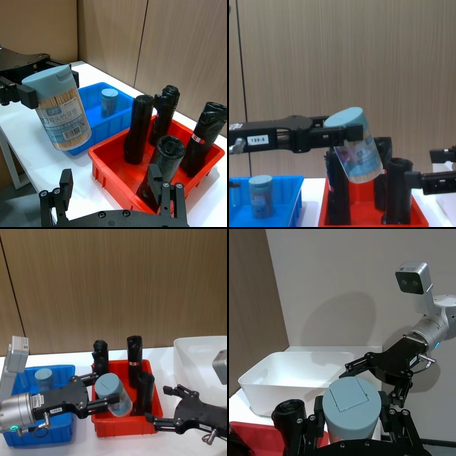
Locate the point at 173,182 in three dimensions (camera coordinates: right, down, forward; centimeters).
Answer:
(12.8, 14.8, 40.2)

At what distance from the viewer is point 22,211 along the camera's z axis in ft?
3.043

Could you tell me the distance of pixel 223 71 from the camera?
0.503 metres

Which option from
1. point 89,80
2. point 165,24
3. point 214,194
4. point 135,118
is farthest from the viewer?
point 89,80

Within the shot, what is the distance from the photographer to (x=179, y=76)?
1.969 feet

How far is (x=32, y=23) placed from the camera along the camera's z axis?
746mm

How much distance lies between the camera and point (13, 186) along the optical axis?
3.377 feet

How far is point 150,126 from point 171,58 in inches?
10.16

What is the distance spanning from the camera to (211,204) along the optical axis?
1.219 ft

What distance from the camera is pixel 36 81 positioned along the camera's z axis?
164 mm

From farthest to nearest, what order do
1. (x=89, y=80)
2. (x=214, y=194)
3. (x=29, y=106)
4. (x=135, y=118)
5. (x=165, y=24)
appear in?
1. (x=89, y=80)
2. (x=165, y=24)
3. (x=214, y=194)
4. (x=135, y=118)
5. (x=29, y=106)

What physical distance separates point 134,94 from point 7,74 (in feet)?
1.862

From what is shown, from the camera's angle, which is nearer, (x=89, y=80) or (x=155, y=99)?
(x=155, y=99)

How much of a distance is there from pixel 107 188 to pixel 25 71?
10.56 inches

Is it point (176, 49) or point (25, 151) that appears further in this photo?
point (176, 49)

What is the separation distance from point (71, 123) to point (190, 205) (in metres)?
0.313

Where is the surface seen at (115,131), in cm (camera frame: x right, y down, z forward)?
(0.4, 4.8, 50.7)

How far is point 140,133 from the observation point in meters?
0.384

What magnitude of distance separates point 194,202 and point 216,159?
3.80 inches

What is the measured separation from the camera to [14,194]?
3.259 feet

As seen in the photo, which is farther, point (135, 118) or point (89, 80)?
point (89, 80)

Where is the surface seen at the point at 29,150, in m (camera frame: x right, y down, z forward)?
(-0.203, 0.089, 0.442)

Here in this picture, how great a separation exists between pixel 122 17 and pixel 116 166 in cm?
54.8
